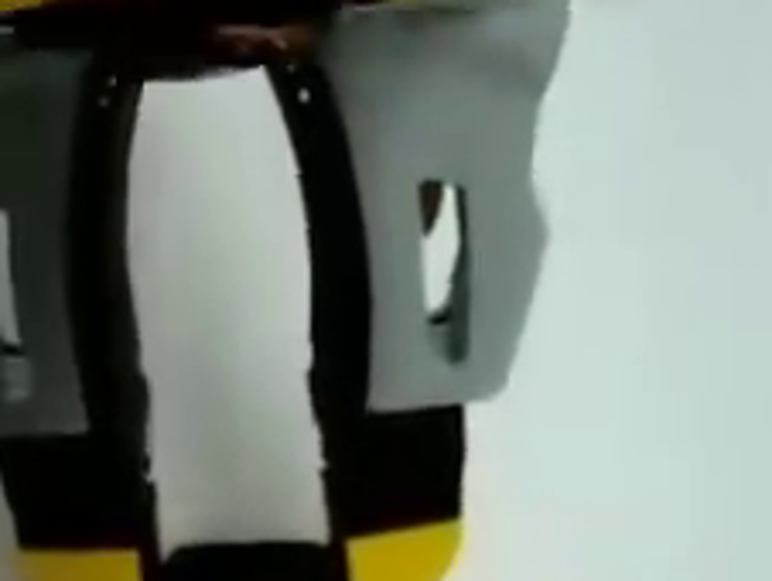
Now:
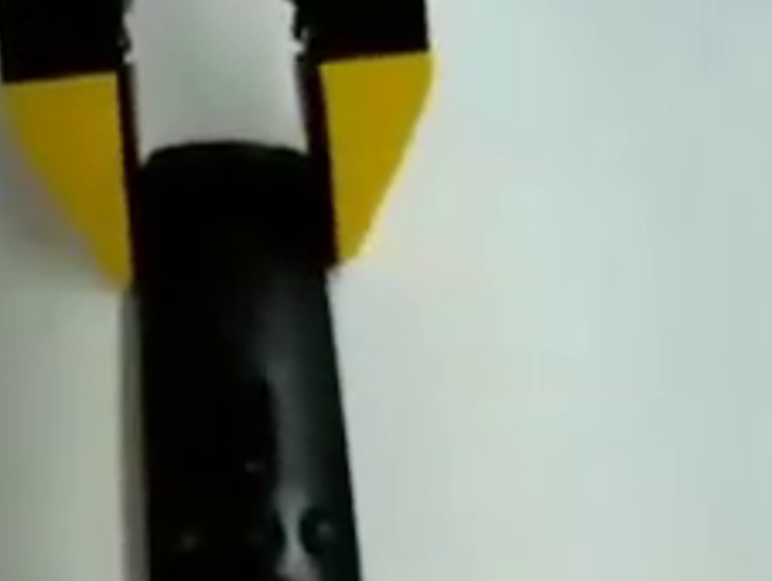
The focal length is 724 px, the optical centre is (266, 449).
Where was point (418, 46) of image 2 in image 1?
[451, 513]
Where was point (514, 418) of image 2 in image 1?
out of view
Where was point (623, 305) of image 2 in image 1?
out of view
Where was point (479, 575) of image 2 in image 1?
out of view
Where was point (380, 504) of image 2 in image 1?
out of view
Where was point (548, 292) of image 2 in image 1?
out of view
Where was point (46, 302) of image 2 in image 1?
out of view
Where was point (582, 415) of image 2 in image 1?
out of view
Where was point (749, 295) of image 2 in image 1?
out of view
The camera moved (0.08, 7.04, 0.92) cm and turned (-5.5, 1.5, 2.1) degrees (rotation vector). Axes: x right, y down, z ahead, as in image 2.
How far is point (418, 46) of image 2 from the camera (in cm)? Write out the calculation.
Same point in image 1: (451, 513)
Lens distortion: too large to triangulate
Depth by eye ≈ 11.0 cm
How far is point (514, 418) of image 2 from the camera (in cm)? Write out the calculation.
Same point in image 1: out of view, so can't triangulate
Depth by eye ≈ 14.5 cm
